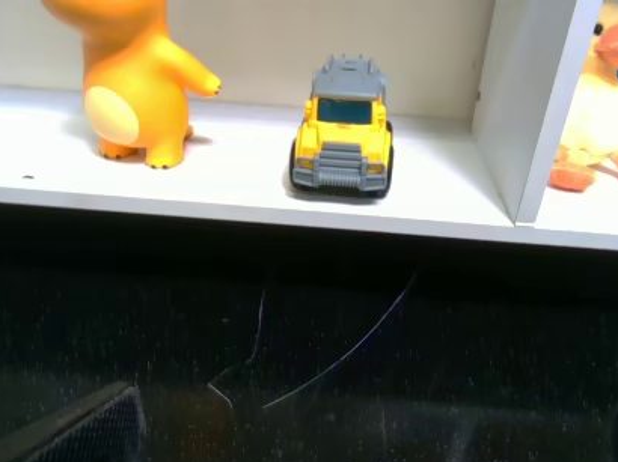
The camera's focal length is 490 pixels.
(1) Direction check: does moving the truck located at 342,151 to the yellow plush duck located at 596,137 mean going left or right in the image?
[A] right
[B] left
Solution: A
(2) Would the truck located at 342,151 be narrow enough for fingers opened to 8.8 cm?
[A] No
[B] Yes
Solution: B
